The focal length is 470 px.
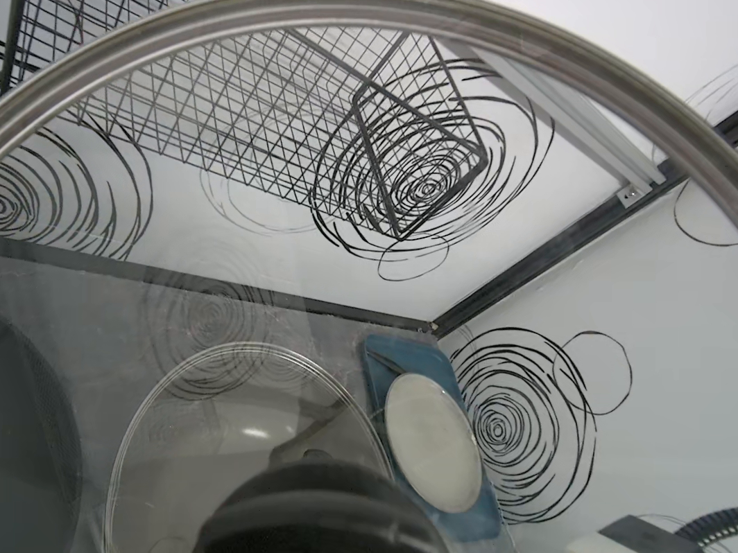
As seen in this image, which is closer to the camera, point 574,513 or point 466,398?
point 574,513

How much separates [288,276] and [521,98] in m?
0.376

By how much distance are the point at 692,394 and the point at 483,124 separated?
0.453 m

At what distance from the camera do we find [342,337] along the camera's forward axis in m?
0.739

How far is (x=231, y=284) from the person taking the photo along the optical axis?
64.2 centimetres

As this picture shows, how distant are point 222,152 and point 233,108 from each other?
5.5 centimetres

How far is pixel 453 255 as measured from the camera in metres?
0.791

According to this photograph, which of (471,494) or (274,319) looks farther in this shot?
(471,494)

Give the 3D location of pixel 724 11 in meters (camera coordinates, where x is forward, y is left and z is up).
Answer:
(0.543, -0.364, 0.256)

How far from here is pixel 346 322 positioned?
763 mm

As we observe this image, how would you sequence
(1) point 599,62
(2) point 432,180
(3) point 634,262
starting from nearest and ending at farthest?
(1) point 599,62, (2) point 432,180, (3) point 634,262

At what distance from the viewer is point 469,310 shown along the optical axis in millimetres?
928

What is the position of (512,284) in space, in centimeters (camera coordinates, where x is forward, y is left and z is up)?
(87.7, -25.2, -1.7)

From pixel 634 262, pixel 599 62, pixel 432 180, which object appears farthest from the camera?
pixel 634 262

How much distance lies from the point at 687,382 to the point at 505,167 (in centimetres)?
37.5

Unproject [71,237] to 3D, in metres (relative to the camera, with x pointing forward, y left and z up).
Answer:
(0.511, 0.351, 0.043)

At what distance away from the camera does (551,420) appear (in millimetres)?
805

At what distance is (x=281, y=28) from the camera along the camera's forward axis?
0.141 metres

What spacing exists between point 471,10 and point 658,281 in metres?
0.719

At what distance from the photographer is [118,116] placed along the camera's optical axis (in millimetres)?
428

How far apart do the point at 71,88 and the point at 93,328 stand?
41.0cm

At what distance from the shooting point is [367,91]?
1.609ft
